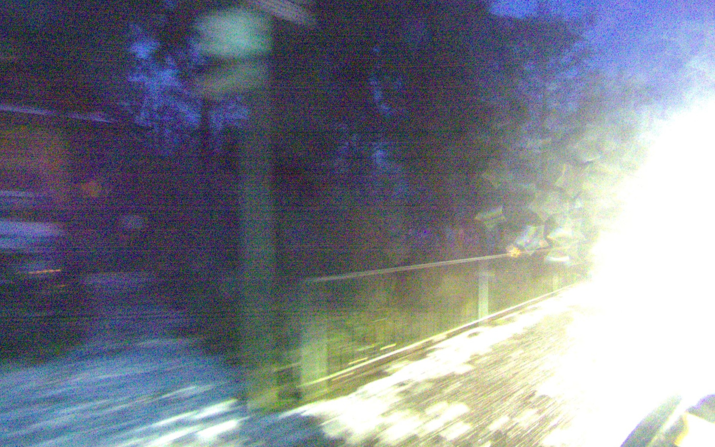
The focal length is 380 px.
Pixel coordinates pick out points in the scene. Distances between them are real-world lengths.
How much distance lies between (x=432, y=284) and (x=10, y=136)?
10.7 metres

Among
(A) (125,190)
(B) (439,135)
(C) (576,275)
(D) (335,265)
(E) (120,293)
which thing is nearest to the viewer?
(D) (335,265)

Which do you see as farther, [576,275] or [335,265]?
[576,275]

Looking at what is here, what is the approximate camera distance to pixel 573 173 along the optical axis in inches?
1126

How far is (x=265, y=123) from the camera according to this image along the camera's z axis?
281cm

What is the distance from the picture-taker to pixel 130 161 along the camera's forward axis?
11632 millimetres

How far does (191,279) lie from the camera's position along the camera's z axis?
4.42 meters

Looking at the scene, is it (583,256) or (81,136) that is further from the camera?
(81,136)

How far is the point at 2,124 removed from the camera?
9.13 meters

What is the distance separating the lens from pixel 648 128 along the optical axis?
47.7 metres

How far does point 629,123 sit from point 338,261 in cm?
5739

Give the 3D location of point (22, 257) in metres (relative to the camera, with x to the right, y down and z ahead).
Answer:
(-3.25, 0.32, 3.67)

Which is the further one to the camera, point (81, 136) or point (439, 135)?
point (81, 136)

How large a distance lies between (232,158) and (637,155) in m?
53.5

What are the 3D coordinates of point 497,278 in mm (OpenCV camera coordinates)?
(2025, 764, 5596)

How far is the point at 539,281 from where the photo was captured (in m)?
6.86

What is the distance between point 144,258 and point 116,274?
0.90 m

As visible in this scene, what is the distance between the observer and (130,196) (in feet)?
32.9

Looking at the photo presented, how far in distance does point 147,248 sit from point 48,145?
4.14 meters

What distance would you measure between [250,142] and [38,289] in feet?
16.7

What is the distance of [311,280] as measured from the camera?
860 cm

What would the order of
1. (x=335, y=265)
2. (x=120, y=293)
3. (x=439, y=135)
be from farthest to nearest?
(x=120, y=293) > (x=439, y=135) > (x=335, y=265)

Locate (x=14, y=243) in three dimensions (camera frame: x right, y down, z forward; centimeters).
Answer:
(-340, 19, 374)
